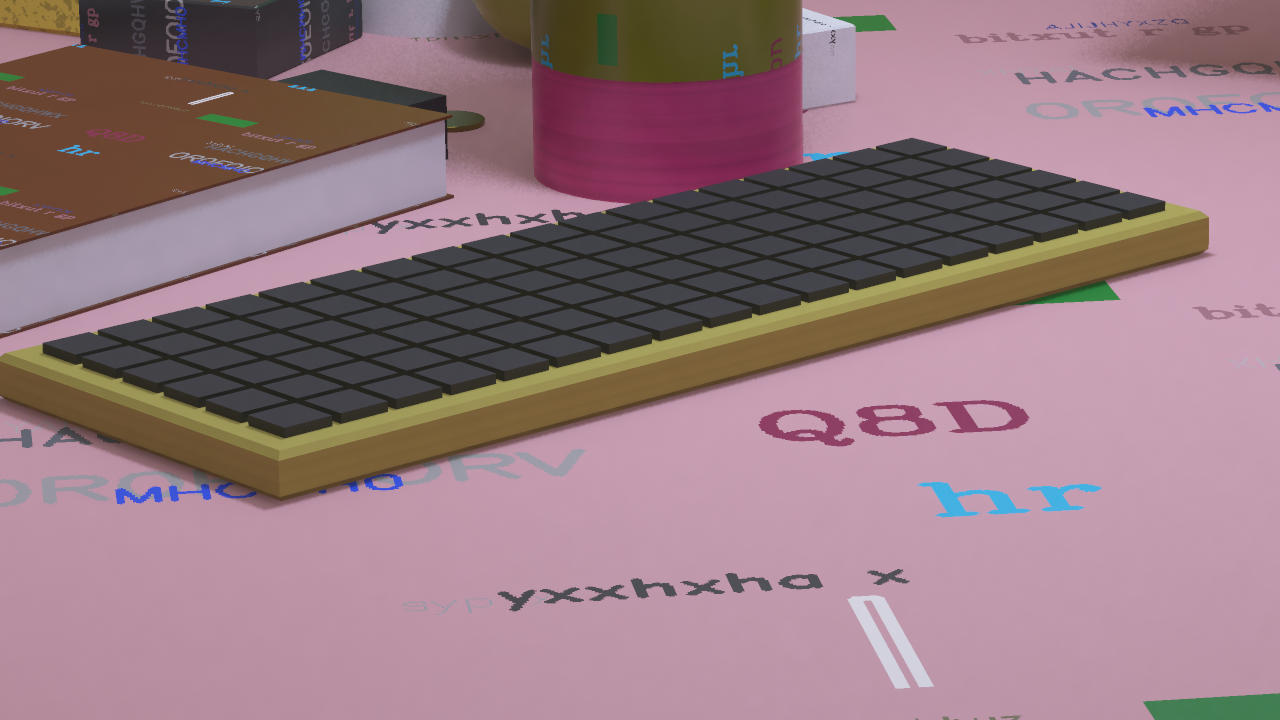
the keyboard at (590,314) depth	1.51 m
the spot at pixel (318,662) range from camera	1.28 m
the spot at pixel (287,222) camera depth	1.65 m
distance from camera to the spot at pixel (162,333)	1.50 m
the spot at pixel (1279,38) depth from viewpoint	1.91 m
